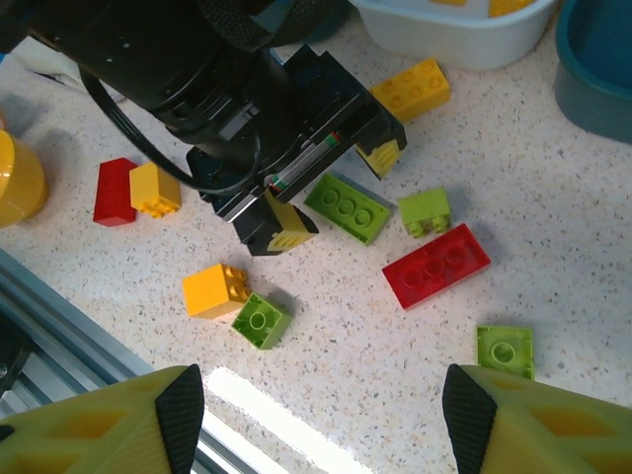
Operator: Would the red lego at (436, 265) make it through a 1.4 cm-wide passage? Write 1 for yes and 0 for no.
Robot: 0
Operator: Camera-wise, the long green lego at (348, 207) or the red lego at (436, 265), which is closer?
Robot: Pretty sure it's the red lego.
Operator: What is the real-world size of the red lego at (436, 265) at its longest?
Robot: Around 6.4 cm, longest side.
